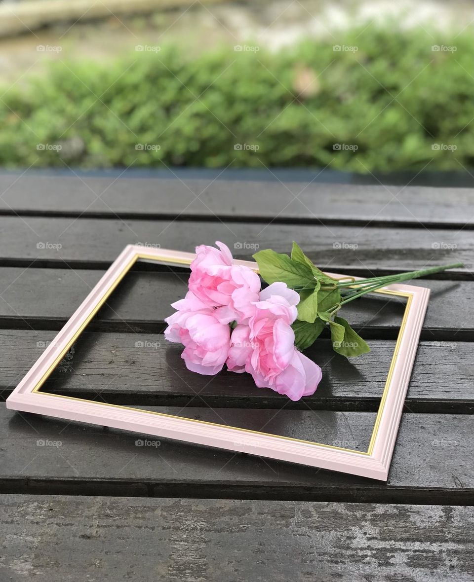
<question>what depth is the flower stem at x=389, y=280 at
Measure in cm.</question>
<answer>101.1</answer>
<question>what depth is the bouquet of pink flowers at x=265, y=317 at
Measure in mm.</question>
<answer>860</answer>
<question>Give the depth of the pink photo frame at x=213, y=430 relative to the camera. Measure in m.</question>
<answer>0.843</answer>
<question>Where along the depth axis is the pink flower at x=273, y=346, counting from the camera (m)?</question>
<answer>0.843</answer>
